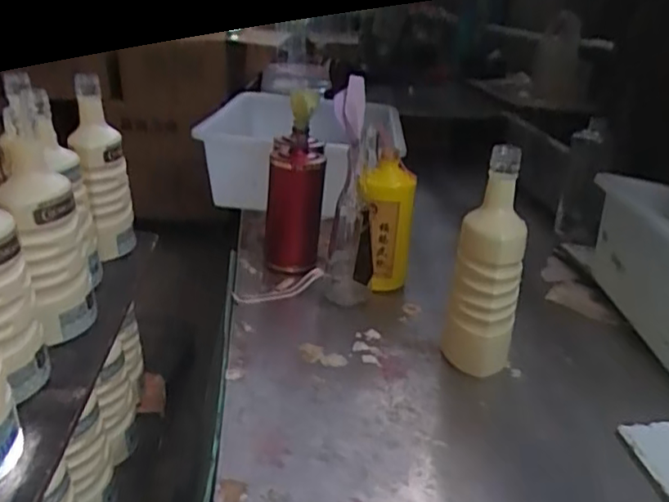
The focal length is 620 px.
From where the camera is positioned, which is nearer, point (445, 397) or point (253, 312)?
point (445, 397)

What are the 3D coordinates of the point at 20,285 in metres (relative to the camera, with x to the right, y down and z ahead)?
(-0.275, 0.030, 0.547)

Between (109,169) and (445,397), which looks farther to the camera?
(109,169)

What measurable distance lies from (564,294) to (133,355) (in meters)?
0.613

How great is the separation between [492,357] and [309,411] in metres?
0.222

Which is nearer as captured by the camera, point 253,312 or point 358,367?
point 358,367

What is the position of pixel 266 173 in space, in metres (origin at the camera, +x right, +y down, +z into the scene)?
(-0.097, -0.110, 0.888)

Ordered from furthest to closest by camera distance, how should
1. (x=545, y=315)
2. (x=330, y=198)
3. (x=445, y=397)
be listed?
(x=330, y=198)
(x=545, y=315)
(x=445, y=397)

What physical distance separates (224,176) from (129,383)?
13.03 inches

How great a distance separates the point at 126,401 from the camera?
0.846 meters

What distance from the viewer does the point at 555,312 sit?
847mm

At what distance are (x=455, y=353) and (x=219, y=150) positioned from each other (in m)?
0.465

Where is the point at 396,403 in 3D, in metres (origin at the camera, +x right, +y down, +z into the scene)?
(0.063, 0.156, 0.641)

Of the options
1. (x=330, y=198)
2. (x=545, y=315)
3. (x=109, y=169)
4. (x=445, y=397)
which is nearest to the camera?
(x=445, y=397)

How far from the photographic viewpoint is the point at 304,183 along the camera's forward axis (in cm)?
76.0

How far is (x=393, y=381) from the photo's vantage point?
0.678 m

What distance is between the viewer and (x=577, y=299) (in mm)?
870

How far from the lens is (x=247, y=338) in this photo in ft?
2.375

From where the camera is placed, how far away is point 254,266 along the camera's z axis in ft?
2.842

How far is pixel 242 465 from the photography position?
1.789 feet

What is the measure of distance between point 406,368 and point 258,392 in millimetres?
172

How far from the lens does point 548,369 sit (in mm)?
722

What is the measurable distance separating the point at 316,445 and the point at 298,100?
15.14 inches
